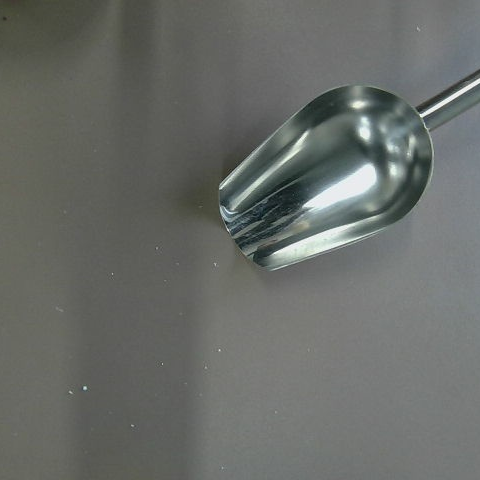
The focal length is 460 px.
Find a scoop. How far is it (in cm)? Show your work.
Pixel: (327, 205)
Edges: (362, 86), (426, 185)
Size in the image = √((426 - 362)² + (185 - 86)²) = 118 px
Real size ≈ 7.6 cm
Distance from the camera = focal length × real size / size in the image = 460 × 7.6 / 118 = 29.6 cm
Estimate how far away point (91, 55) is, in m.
0.334
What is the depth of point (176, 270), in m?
0.337
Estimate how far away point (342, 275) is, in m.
0.337
